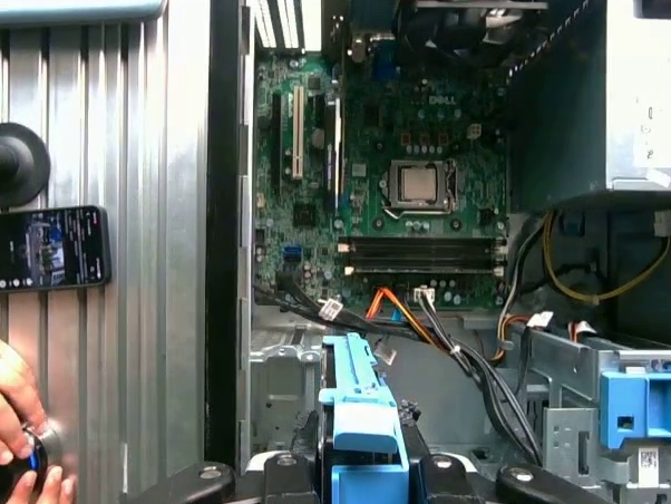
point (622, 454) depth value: 28.1 cm
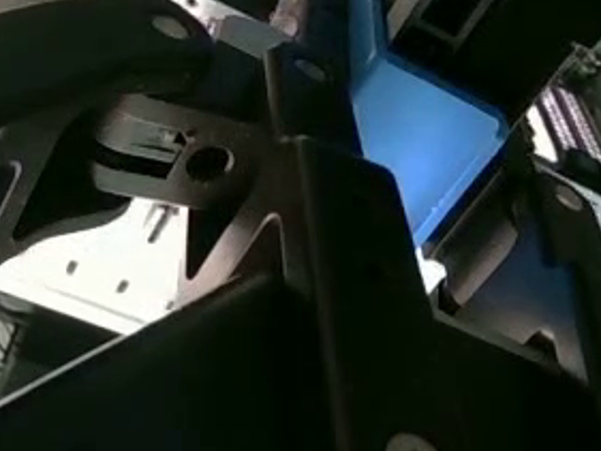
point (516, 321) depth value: 11.2 cm
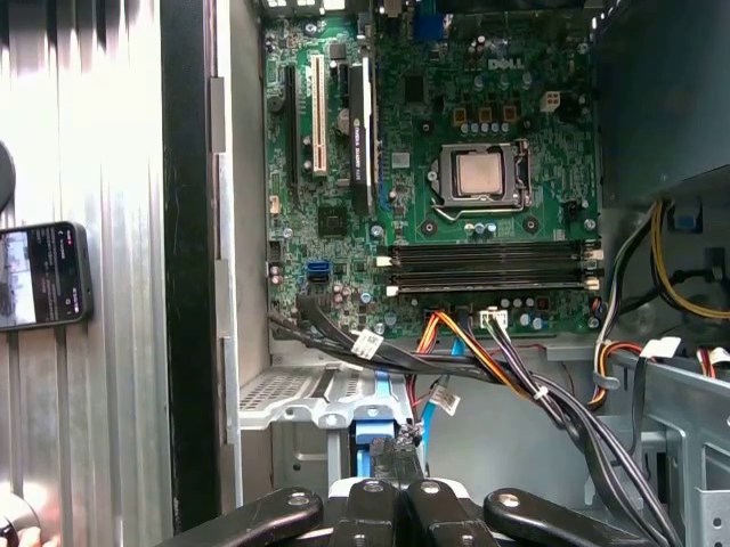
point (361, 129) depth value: 26.7 cm
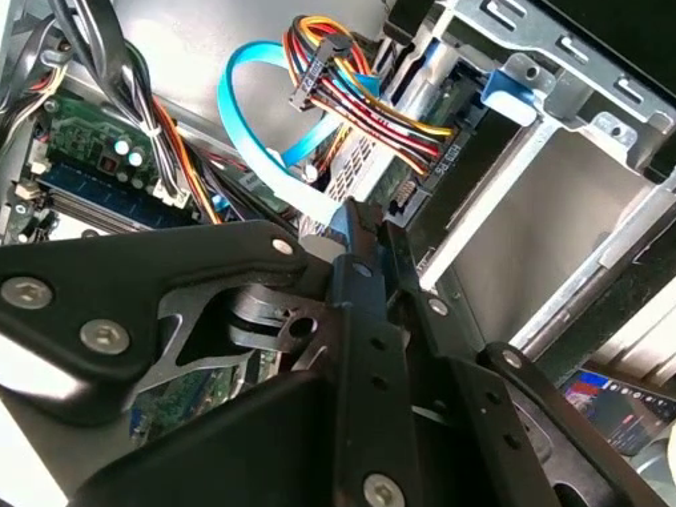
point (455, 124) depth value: 16.6 cm
